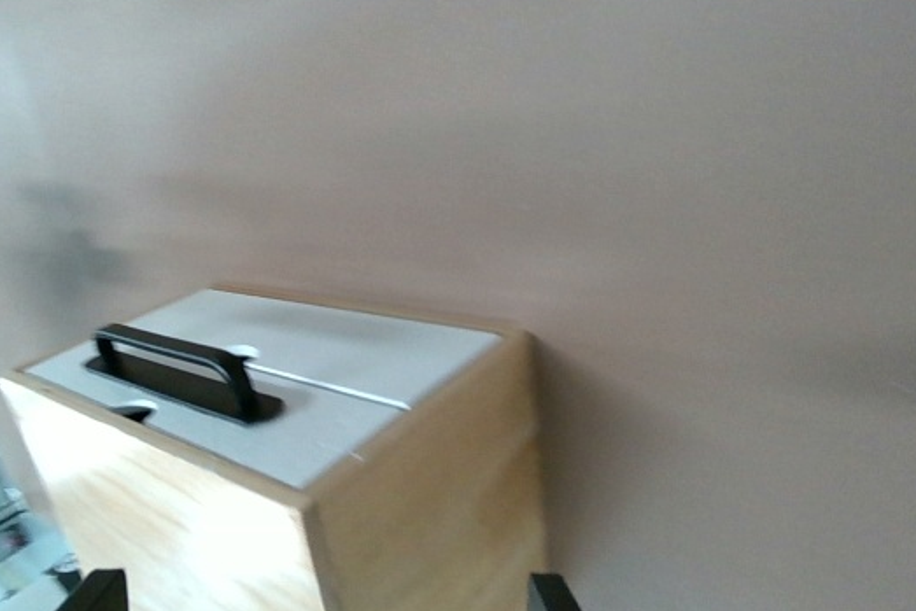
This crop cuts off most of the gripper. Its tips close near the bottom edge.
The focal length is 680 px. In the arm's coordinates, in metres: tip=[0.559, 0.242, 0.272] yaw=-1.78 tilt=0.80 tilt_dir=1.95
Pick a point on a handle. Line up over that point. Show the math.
Handle: pixel (174, 373)
Spot straight below the gripper: (686, 261)
Offset right in the image ≈ -0.263 m
Offset up in the image ≈ -0.106 m
Image right, in the arm's axes = (cos(yaw), sin(yaw)) = (cos(-1.78), sin(-1.78)) = (-0.208, -0.978)
Image up, in the arm's axes = (-sin(yaw), cos(yaw)) = (0.978, -0.208)
Move = offset right × image right + offset up × image up = -0.263 × (-0.208, -0.978) + (-0.106) × (0.978, -0.208) = (-0.049, 0.279) m
New position = tip + move = (0.559, 0.242) + (-0.049, 0.279) = (0.510, 0.521) m
Distance to move = √((-0.049)² + 0.279²) = 0.283 m
Lined up before moving (within 0.02 m)? 0.283 ≥ 0.02, so no
